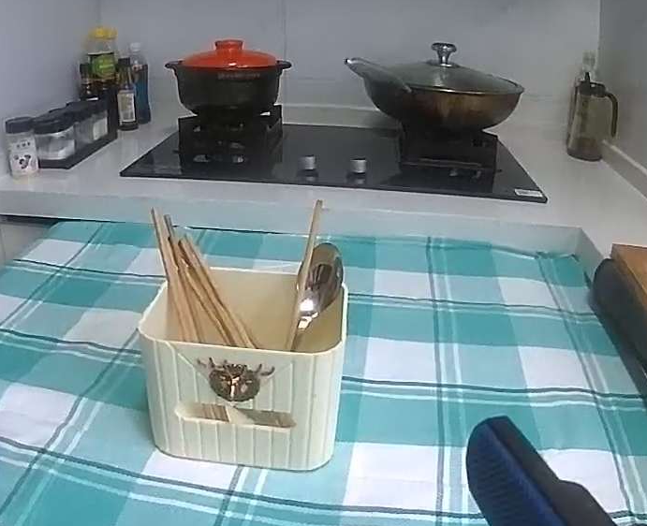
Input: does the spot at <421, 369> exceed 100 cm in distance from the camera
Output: No
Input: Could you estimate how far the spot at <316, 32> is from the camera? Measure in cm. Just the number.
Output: 126.9
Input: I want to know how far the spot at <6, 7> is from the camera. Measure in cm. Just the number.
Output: 87.5
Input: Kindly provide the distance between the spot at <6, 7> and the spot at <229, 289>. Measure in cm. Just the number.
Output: 78.9
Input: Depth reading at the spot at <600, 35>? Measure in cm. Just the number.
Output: 118.1
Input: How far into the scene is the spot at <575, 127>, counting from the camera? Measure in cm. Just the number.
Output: 120.5
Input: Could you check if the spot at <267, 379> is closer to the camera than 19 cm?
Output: No
